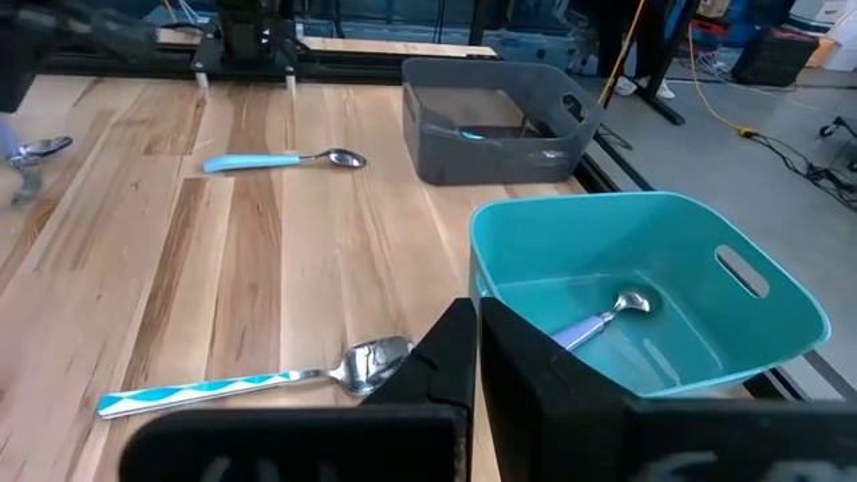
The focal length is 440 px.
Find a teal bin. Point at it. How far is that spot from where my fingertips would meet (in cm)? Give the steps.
Where the fingertips would meet: at (479, 316), depth ≈ 10.9 cm
Teal bin: at (564, 248), depth ≈ 34.5 cm
Forward = object depth - fingertip depth = 34.5 - 10.9 = 23.6 cm
Right of the fingertips ≈ 9.1 cm
Down from the fingertips ≈ -1.4 cm
Straight-line distance = √(forward² + right² + down²) = √(23.6² + 9.1² + (-1.4)²) = 25.3 cm
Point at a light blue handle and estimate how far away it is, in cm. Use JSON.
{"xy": [230, 161], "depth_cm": 41.5}
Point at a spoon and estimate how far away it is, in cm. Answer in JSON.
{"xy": [372, 359], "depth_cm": 27.0}
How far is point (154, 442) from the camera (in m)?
0.04
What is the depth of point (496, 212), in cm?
30.3
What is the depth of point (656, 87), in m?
2.98
